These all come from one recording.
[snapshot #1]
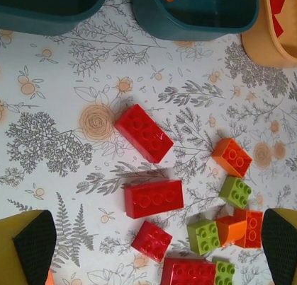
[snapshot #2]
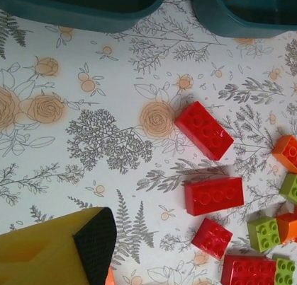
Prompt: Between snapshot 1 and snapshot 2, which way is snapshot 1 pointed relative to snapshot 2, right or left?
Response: right

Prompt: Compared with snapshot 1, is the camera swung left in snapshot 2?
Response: yes

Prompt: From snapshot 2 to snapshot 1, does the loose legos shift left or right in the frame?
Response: left

